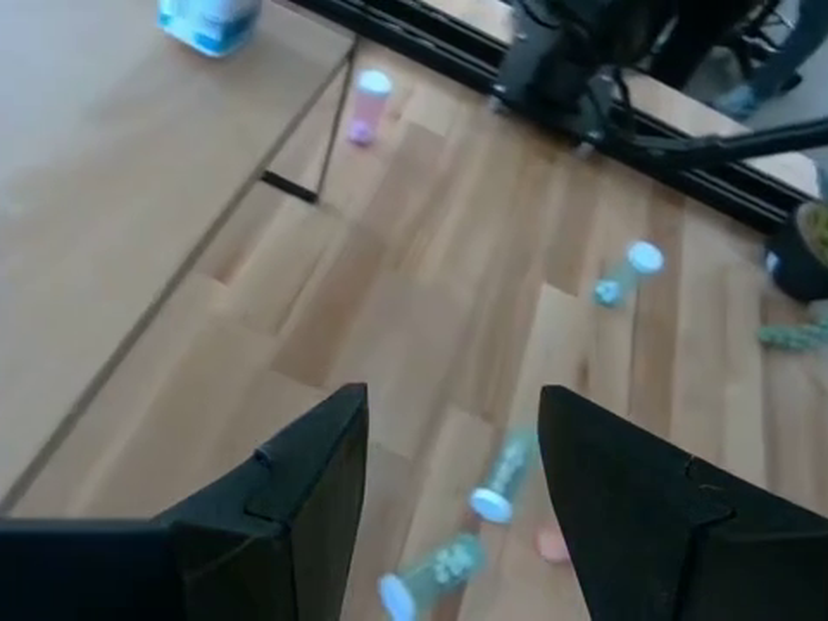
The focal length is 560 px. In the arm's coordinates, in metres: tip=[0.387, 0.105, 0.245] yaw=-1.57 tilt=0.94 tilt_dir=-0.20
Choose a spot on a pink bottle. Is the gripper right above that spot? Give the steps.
Pink bottle: at (371, 104)
Where the gripper would land: (310, 577)
Offset right in the image ≈ 0.008 m
Offset up in the image ≈ 0.353 m
Image right, in the arm's axes = (cos(yaw), sin(yaw)) = (cos(-1.57), sin(-1.57)) = (0.001, -1.000)
Image up, in the arm's axes = (-sin(yaw), cos(yaw)) = (1.000, 0.001)
Move = offset right · image right + offset up · image up = 0.008 · (0.001, -1.000) + 0.353 · (1.000, 0.001) = (0.353, -0.008) m
New position = tip + move = (0.387, 0.105) + (0.353, -0.008) = (0.740, 0.097) m
Distance to move = √(0.353² + (-0.008)²) = 0.353 m
Lined up (within 0.02 m)? 0.353 ≥ 0.02, so no
